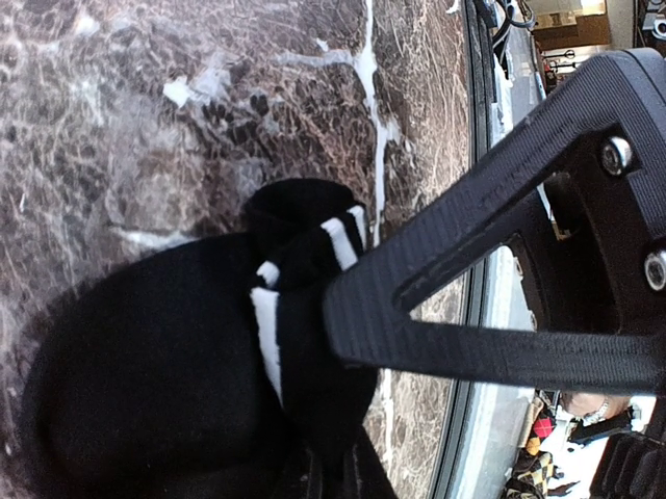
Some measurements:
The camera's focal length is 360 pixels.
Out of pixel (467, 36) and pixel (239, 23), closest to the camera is pixel (239, 23).
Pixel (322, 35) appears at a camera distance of ninety-nine millimetres.
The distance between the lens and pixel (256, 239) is seventy-eight millimetres.
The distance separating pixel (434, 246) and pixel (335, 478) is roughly sixty millimetres.
